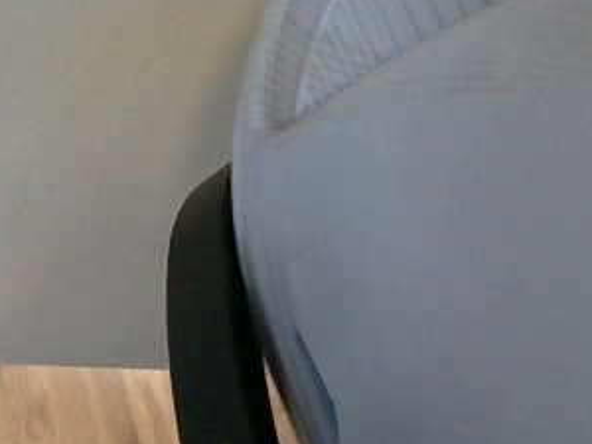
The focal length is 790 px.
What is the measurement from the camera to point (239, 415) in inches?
4.78

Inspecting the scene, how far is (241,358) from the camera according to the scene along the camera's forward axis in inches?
5.02

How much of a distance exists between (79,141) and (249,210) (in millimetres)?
128

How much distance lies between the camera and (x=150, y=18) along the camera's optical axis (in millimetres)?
220

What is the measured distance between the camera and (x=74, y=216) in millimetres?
286

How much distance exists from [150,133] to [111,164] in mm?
19

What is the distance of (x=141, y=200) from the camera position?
293mm

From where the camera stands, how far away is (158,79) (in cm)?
24.2

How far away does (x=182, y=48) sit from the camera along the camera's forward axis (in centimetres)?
23.4

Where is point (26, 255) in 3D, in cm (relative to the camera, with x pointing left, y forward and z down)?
(10.1, 29.6, 1.3)

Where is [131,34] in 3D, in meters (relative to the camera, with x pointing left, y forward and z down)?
(0.045, 0.223, -0.051)

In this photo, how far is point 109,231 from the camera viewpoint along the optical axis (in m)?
0.30

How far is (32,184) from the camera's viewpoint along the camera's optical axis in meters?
0.26

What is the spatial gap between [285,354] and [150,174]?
167 millimetres

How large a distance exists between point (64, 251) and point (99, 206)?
0.098 ft

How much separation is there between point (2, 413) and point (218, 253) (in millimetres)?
1051

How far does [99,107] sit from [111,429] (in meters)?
0.79

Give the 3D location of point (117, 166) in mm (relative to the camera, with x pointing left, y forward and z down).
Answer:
(61, 270, -18)
